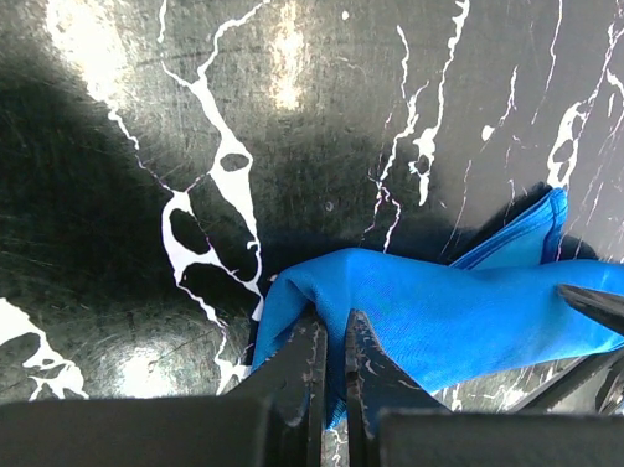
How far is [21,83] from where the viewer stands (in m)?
0.087

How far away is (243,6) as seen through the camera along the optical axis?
103 mm

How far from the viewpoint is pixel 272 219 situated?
0.130m

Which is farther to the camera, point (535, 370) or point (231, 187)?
point (535, 370)

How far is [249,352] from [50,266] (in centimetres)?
6.3

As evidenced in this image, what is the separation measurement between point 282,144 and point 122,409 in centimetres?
9.5

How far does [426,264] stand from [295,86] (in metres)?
0.083

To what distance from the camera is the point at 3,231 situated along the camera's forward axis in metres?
0.094

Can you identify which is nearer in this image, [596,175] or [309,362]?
[309,362]

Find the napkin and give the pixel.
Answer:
(444, 314)

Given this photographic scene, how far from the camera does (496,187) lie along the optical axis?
0.187 meters

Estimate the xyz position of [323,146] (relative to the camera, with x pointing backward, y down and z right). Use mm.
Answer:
(-130, -23, 3)

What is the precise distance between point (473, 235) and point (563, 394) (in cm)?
24.8

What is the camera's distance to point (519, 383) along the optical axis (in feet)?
0.986

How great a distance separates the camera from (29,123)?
0.090 meters

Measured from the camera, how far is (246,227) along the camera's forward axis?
12.6 cm

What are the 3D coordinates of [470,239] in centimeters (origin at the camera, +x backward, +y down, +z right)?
(-19.2, 0.3, 6.4)
